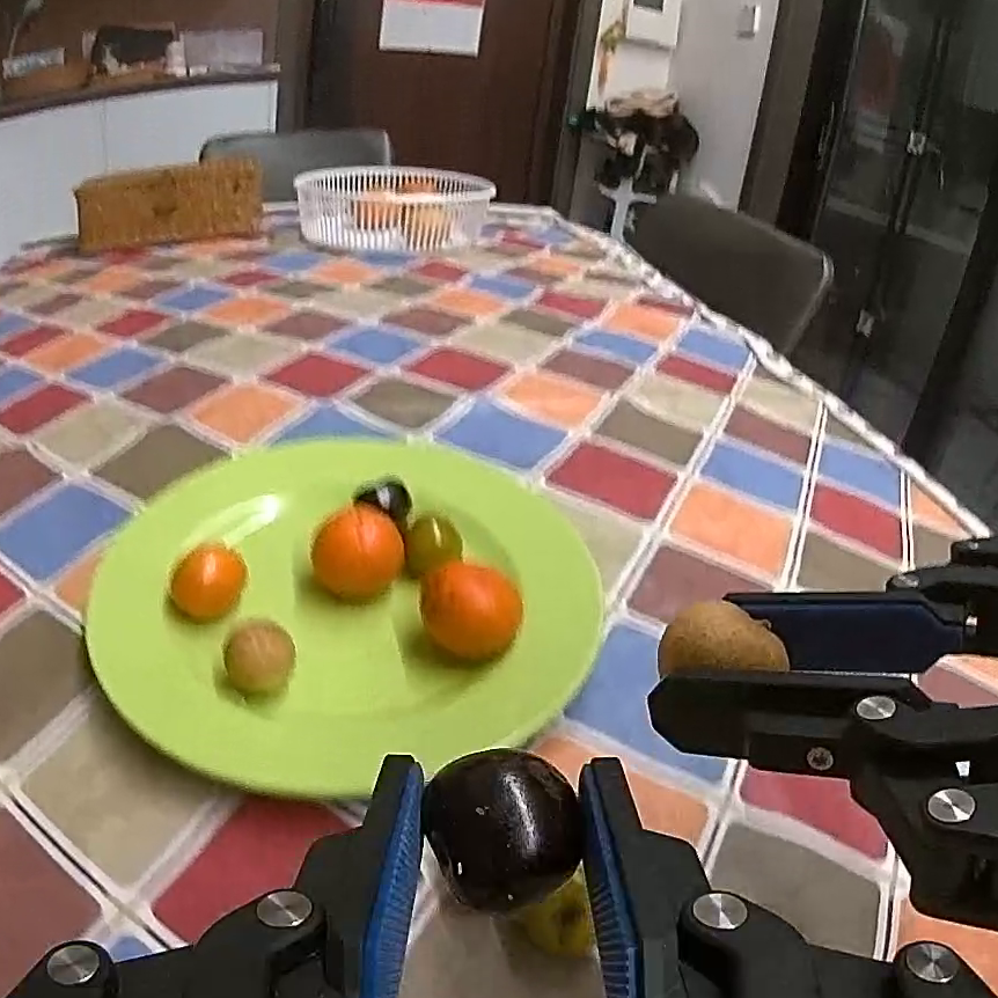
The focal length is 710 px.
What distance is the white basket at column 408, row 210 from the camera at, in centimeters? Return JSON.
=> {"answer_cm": 73.9}
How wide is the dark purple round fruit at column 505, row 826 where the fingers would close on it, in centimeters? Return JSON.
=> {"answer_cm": 2.6}
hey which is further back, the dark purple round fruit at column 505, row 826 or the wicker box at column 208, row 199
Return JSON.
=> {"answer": "wicker box"}
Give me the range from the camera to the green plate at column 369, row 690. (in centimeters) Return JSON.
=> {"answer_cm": 26.9}
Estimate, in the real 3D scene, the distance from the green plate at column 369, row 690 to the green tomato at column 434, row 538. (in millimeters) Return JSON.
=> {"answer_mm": 77}
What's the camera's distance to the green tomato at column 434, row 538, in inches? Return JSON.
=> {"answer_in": 12.2}
